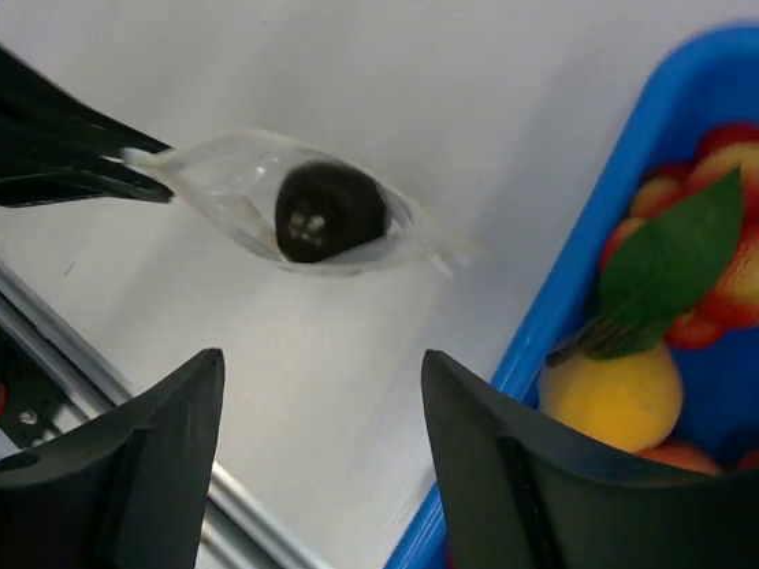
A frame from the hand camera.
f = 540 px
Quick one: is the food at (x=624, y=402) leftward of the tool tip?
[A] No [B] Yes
[A]
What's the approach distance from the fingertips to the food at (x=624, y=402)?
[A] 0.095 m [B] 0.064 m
[B]
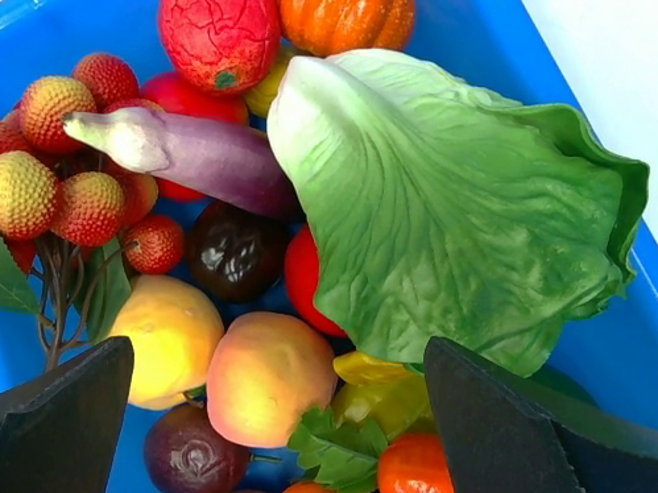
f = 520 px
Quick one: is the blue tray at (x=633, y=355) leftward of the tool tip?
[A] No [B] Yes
[A]
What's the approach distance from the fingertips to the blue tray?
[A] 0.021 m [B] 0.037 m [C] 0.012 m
[B]
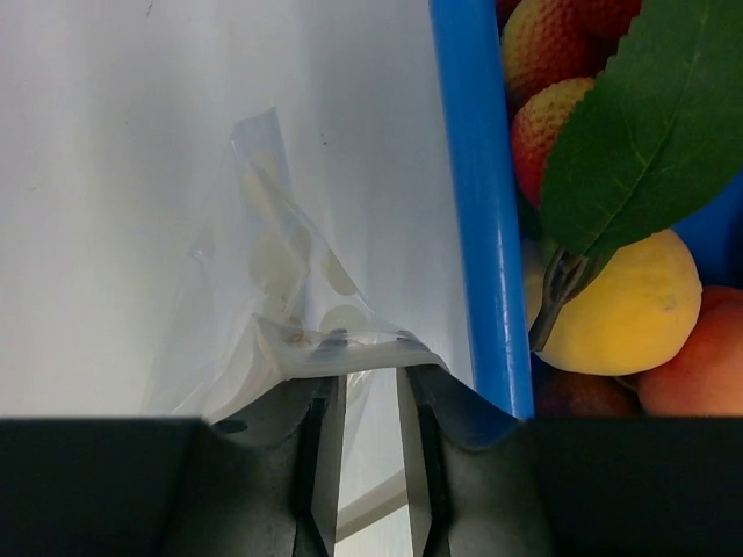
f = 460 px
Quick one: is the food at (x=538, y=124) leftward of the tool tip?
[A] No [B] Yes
[A]
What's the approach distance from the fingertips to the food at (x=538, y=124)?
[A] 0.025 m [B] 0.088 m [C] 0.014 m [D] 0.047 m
[A]
